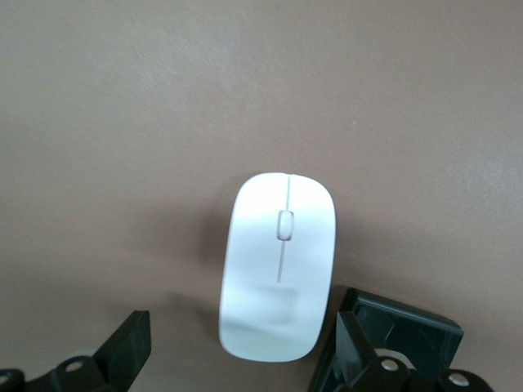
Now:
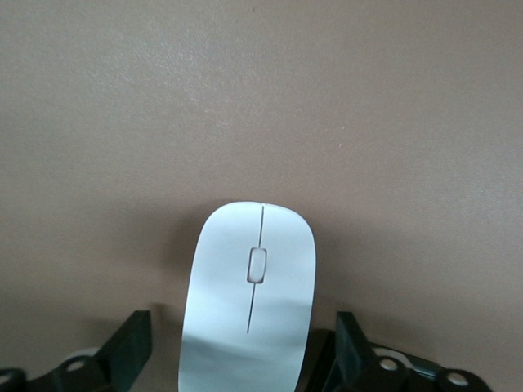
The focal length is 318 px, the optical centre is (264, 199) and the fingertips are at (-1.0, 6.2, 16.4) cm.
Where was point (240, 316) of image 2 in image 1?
[271, 269]
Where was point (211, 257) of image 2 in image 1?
[246, 220]
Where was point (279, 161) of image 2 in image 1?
[301, 138]
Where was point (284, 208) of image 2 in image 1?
[307, 178]
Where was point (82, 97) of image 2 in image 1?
[133, 87]
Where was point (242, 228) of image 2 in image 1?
[271, 194]
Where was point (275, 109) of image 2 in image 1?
[297, 92]
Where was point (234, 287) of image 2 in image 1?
[266, 245]
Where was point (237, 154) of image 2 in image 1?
[265, 133]
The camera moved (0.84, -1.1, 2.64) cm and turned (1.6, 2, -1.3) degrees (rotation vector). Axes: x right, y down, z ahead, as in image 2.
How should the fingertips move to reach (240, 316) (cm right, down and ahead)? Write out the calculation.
In image 1: (271, 269)
Lens distortion: small
Without the rotation = (271, 269) rotated by (-1.6, -2, 1.3) degrees = (258, 278)
Disparity in y = 278 - 316 = -38 px
Pixels from centre = 278 - 199 = 79 px
Depth = (focal length * move down - pixels from centre * move ahead) / disparity = (318 * (-1.1) - 79 * 2.64) / (-38) = (-349.8 - 208.56) / (-38) = -558.36 / (-38) = 14.7 cm
Right of the camera = (x - centre x) * depth / focal length = (240 - 264) * 14.7 / 318 = -1.1 cm
Down from the camera = (y - centre y) * depth / focal length = (316 - 199) * 14.7 / 318 = 5.4 cm
From the fingertips = (right, down, depth) - fingertips = (-1.1, 5.4, 14.7) - (-1.0, 6.2, 16.4) = (-0.1, -0.8, -1.7) cm
Is that point where the fingertips would close? yes
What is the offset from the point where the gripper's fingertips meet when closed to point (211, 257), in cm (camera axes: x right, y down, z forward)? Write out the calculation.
In image 1: (246, 220)
Lens distortion: small
Without the rotation = (246, 220) rotated by (-1.6, -2, 1.3) degrees = (234, 228)
Disparity in y = 228 - 257 = -29 px
Pixels from centre = 228 - 199 = 29 px
Depth = (focal length * move down - pixels from centre * move ahead) / disparity = (318 * (-1.1) - 29 * 2.64) / (-29) = (-349.8 - 76.56) / (-29) = -426.36 / (-29) = 14.7 cm
Right of the camera = (x - centre x) * depth / focal length = (211 - 264) * 14.7 / 318 = -2.4 cm
Down from the camera = (y - centre y) * depth / focal length = (257 - 199) * 14.7 / 318 = 2.7 cm
From the fingertips = (right, down, depth) - fingertips = (-2.4, 2.7, 14.7) - (-1.0, 6.2, 16.4) = (-1.4, -3.5, -1.7) cm
Is that point where the fingertips would close? no
